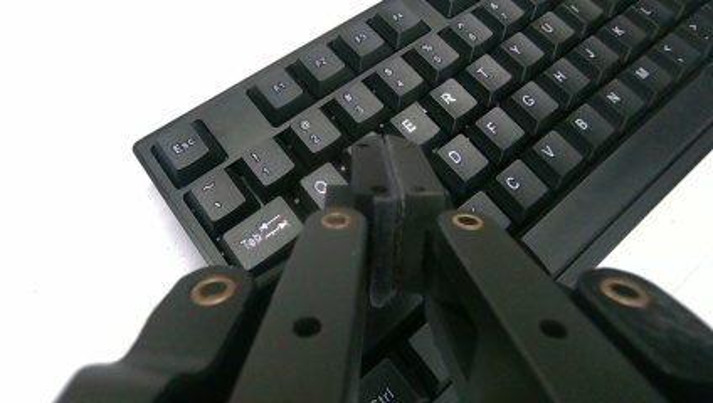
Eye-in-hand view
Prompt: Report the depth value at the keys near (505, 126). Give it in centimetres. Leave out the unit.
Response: 12.7

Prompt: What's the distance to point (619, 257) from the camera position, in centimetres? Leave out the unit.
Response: 13.3

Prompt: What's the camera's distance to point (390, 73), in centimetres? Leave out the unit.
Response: 13.2

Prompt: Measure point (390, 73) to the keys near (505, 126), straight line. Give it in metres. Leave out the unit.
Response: 0.045

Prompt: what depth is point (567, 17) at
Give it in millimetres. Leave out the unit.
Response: 148

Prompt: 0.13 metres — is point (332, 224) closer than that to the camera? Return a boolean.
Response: true

